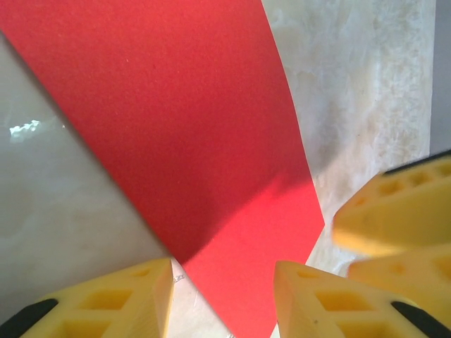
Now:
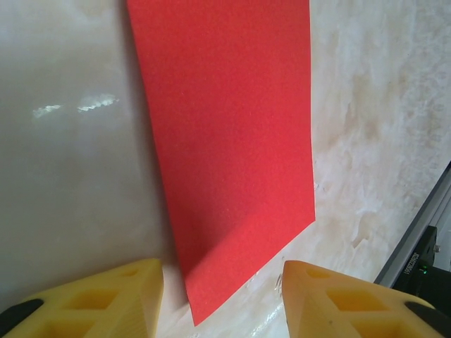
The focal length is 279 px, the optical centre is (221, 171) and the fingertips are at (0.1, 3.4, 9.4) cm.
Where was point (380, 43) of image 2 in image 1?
[345, 104]
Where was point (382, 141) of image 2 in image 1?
[354, 192]
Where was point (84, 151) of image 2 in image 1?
out of view
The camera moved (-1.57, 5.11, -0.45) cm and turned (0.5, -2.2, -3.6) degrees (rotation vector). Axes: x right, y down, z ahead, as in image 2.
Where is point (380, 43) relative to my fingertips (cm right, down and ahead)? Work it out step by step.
Match in image 1: (345, 104)
Lens distortion: small
Corrected for the turn = (345, 104) rotated by (-0.5, 2.2, 3.6) degrees = (362, 114)
Parallax in y = 114 − 43 = 71 px
Pixels from centre = 114 − 171 = -57 px
Depth = (focal length × move down − pixels from centre × move ahead) / parallax = (279 × 5.11 − (-57) × (-0.45)) / 71 = (1425.69 − 25.65) / 71 = 1400.04 / 71 = 19.7 cm
Right of the camera ≈ 11.4 cm
Down from the camera ≈ -9.2 cm
Offset = (right, down, depth) − fingertips = (11.4, -9.2, 19.7) − (0.1, 3.4, 9.4) = (11.3, -12.6, 10.3) cm
Would the fingertips close on that exact spot? no
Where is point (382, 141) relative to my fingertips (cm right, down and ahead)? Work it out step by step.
Match in image 1: (354, 192)
Lens distortion: small
Corrected for the turn = (354, 192) rotated by (-0.5, 2.2, 3.6) degrees = (366, 204)
Parallax in y = 204 − 141 = 63 px
Pixels from centre = 204 − 171 = 33 px
Depth = (focal length × move down − pixels from centre × move ahead) / parallax = (279 × 5.11 − 33 × (-0.45)) / 63 = (1425.69 − (-14.85)) / 63 = 1440.54 / 63 = 22.9 cm
Right of the camera ≈ 13.4 cm
Down from the camera ≈ -2.5 cm
Offset = (right, down, depth) − fingertips = (13.4, -2.5, 22.9) − (0.1, 3.4, 9.4) = (13.3, -5.9, 13.5) cm
Would the fingertips close on that exact spot? no
